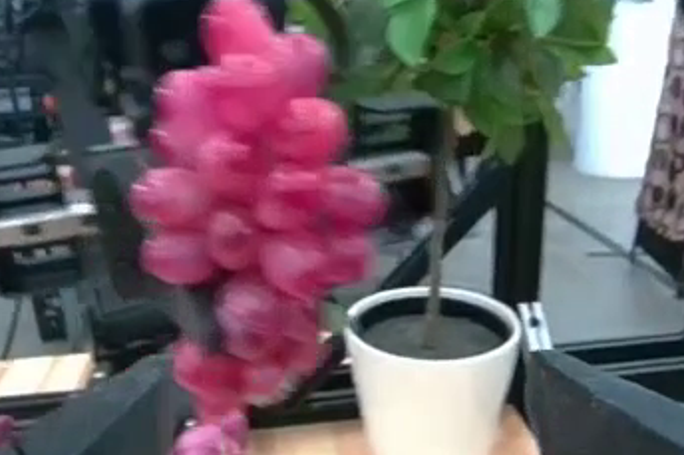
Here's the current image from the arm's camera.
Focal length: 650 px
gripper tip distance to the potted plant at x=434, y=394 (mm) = 365
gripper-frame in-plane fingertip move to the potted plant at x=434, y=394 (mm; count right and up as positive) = (90, -183)
